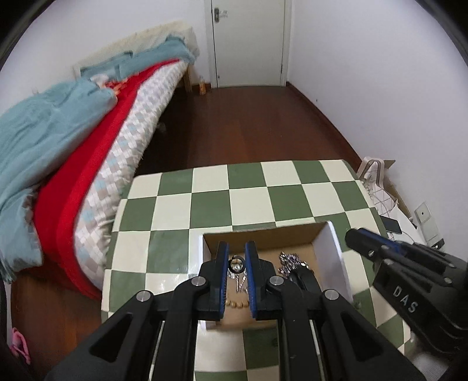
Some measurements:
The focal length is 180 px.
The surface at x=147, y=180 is 0.0 cm above the table.
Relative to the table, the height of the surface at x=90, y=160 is 4.7 cm.
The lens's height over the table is 27.7 cm.
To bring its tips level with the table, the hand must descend 15.1 cm.
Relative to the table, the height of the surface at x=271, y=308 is 20.2 cm.
